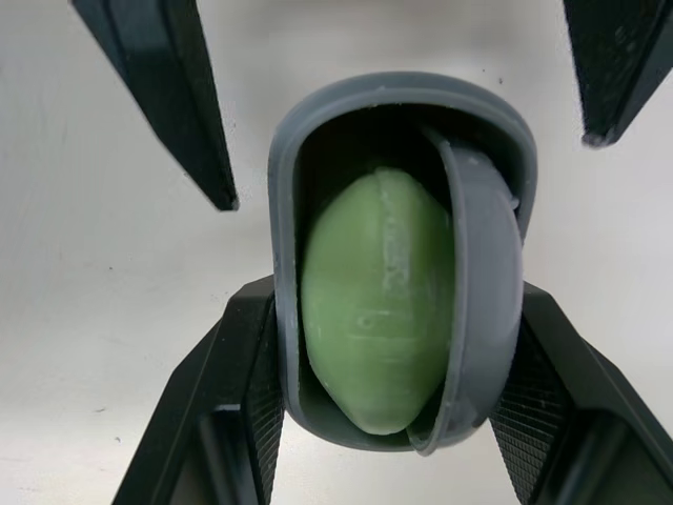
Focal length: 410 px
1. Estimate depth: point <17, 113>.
It's roughly 14 centimetres from the lens.
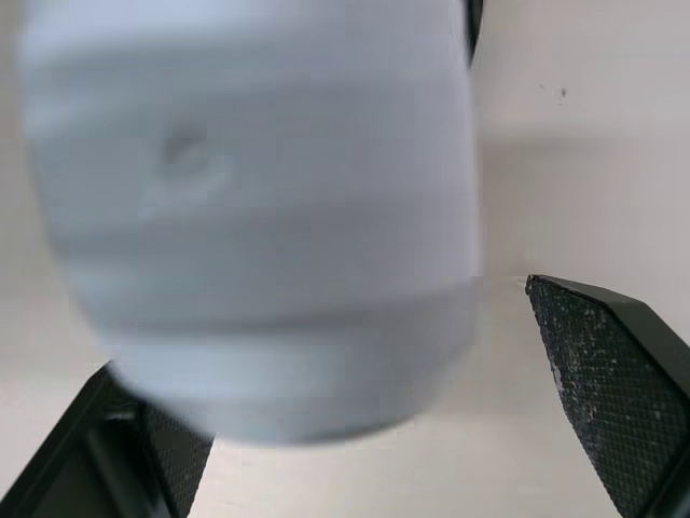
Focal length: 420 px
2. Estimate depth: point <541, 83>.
It's roughly 11 centimetres from the lens.
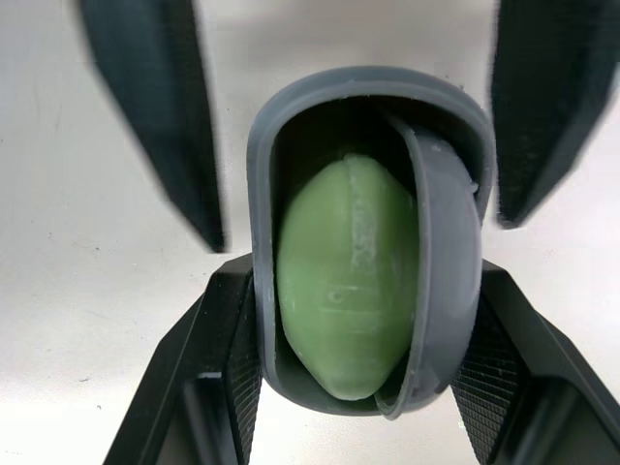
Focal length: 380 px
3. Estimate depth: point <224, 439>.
It's roughly 6 centimetres from the lens.
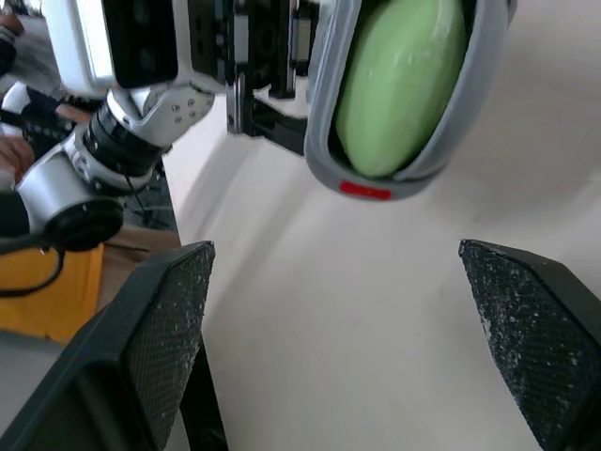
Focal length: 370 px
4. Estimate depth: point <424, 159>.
It's roughly 10 centimetres from the lens.
